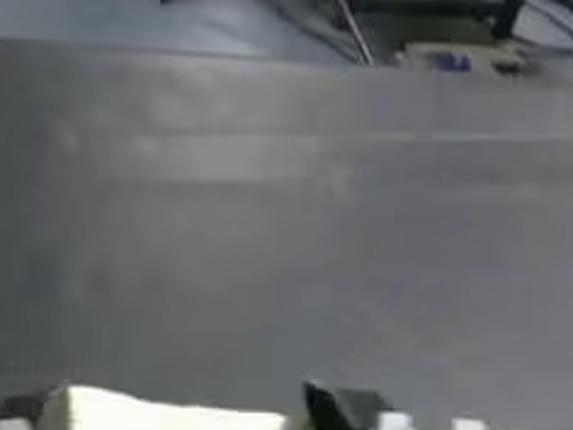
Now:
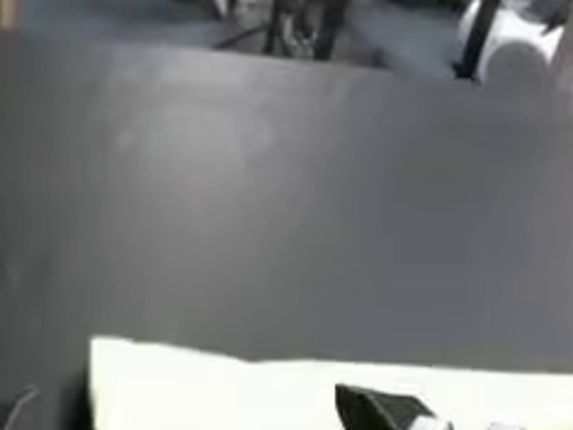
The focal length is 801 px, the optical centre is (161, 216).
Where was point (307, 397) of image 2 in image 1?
out of view
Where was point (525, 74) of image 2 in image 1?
out of view
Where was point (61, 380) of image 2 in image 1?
out of view
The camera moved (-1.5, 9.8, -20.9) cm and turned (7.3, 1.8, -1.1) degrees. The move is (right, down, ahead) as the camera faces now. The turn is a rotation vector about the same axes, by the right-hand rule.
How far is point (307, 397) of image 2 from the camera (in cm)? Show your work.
Match in image 1: out of view, so can't triangulate
Depth by eye ~ 29.3 cm
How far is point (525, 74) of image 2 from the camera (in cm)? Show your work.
Match in image 1: out of view, so can't triangulate
Depth by eye ~ 272.3 cm
